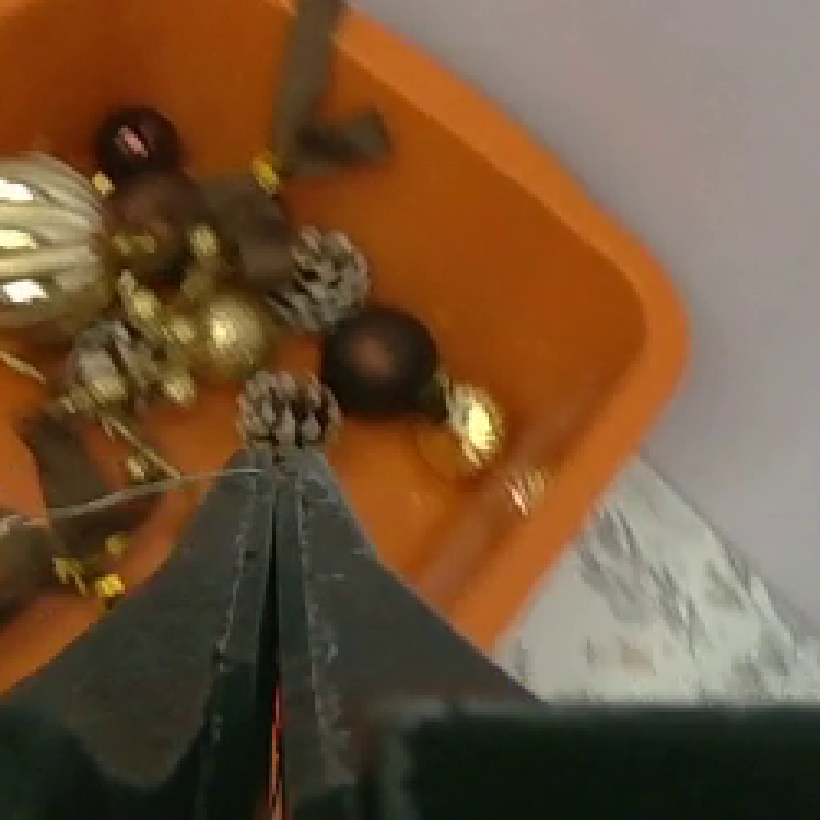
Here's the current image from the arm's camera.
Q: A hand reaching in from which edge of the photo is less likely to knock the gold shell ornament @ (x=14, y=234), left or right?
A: right
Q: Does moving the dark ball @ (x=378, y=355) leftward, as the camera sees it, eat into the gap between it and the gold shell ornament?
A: yes
